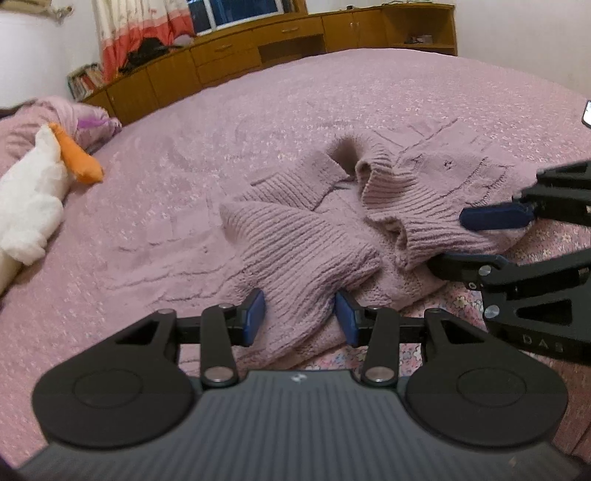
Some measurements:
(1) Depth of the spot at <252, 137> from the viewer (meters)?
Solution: Close to 0.471m.
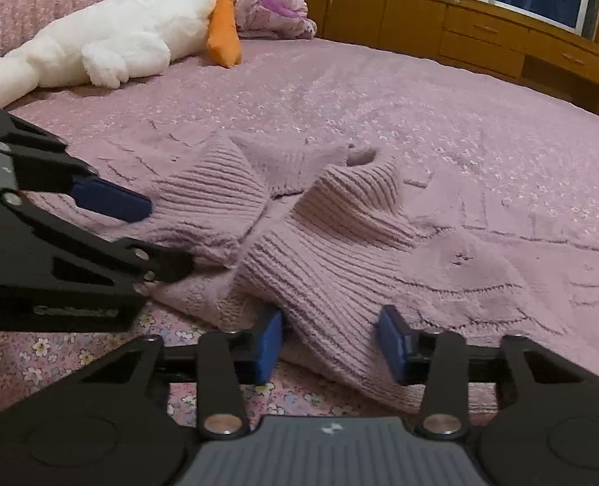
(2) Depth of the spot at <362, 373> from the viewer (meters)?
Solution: Close to 0.129m.
